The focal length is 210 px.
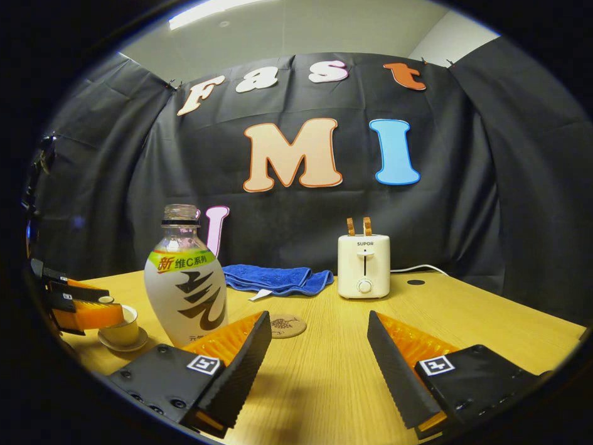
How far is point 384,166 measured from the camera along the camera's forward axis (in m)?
0.765

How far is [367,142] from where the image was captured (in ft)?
2.550

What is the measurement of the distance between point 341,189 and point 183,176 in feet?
2.793

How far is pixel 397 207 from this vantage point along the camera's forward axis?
762mm

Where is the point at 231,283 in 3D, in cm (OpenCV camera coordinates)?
(-21.0, 21.6, 59.3)

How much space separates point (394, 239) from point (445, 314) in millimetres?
489

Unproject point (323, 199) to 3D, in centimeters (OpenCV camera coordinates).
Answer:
(10.8, -10.4, 80.6)

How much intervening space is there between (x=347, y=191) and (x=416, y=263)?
1.517 feet

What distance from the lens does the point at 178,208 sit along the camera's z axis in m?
0.138

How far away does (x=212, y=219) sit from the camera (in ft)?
2.986

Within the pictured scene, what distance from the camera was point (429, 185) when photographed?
72.9 centimetres

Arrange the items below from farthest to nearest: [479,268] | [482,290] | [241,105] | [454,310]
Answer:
[241,105] → [479,268] → [482,290] → [454,310]

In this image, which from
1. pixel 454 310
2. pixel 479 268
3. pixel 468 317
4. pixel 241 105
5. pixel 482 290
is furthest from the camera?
pixel 241 105

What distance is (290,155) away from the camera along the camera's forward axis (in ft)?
2.654

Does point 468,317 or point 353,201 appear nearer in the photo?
point 468,317

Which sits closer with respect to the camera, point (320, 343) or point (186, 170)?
point (320, 343)

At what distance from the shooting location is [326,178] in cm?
80.1

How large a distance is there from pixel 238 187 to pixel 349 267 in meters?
0.639

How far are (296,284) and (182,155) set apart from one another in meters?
1.015

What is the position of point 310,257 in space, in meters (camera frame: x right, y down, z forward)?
(0.056, 0.165, 0.822)

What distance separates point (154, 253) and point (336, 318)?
360 mm

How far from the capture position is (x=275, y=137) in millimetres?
816

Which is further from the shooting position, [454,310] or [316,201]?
[316,201]
